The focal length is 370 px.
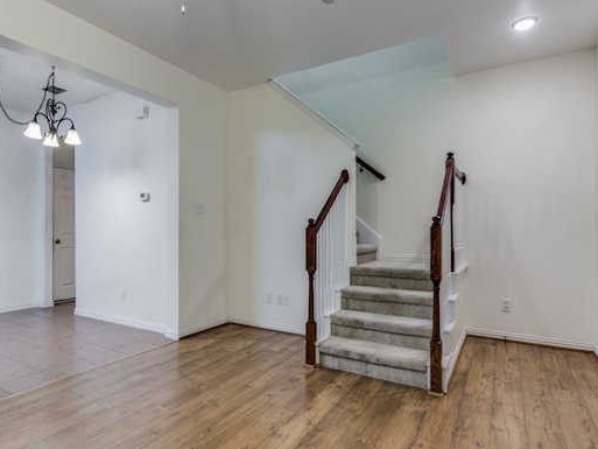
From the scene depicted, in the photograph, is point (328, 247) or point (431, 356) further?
point (328, 247)

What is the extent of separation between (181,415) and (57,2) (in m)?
3.02

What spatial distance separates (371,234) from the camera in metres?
4.39

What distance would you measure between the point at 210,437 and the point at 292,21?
3.00 metres

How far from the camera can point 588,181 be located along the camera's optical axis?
3.45 meters

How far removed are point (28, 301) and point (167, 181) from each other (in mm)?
3226

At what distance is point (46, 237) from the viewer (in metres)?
5.36

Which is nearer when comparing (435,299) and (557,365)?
(435,299)

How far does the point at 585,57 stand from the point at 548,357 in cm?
272

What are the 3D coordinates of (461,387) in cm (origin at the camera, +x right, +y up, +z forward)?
(116, -117, 267)

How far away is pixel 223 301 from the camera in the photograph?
446 centimetres

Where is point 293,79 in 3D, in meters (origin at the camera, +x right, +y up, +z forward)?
(-0.08, 1.88, 4.88)

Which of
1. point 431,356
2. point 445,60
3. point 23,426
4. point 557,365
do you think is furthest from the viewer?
point 445,60

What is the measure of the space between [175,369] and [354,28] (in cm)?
318

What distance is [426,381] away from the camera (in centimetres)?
264

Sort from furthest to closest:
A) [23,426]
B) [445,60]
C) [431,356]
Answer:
[445,60]
[431,356]
[23,426]

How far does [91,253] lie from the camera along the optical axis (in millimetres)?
4731

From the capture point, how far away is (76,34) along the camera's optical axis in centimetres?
290

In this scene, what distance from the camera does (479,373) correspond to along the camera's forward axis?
2.93m

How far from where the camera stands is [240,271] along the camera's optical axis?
448 cm

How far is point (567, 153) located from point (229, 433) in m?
3.72

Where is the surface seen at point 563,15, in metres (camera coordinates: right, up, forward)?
(2.03, 1.60, 2.92)

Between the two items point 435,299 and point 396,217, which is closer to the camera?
point 435,299
